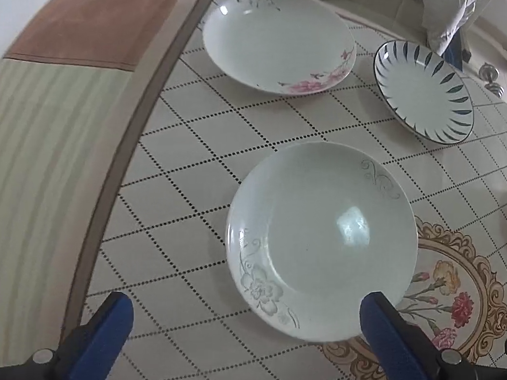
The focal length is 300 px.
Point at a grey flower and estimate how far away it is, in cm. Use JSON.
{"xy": [260, 289], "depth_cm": 27.0}
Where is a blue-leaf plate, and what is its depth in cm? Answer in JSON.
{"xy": [423, 91], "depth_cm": 33.0}
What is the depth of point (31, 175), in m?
0.288
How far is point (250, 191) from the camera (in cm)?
29.1
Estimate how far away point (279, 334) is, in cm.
26.8
